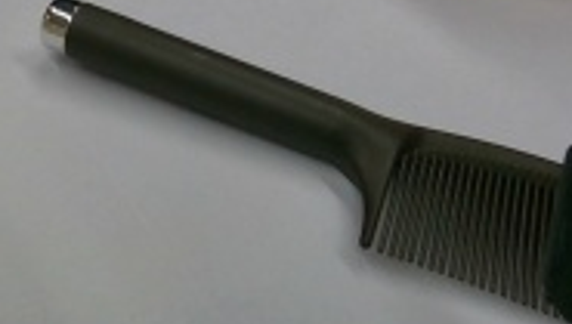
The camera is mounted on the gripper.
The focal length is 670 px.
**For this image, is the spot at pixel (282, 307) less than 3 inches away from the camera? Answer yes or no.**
No.

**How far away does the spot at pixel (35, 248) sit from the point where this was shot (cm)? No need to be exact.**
About 17 centimeters.

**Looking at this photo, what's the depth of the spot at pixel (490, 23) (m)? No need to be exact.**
About 0.27 meters.

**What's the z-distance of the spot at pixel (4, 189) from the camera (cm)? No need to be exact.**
About 18 centimeters.

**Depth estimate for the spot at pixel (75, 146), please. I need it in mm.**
About 194 millimeters.

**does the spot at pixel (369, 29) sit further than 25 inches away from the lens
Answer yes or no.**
No.

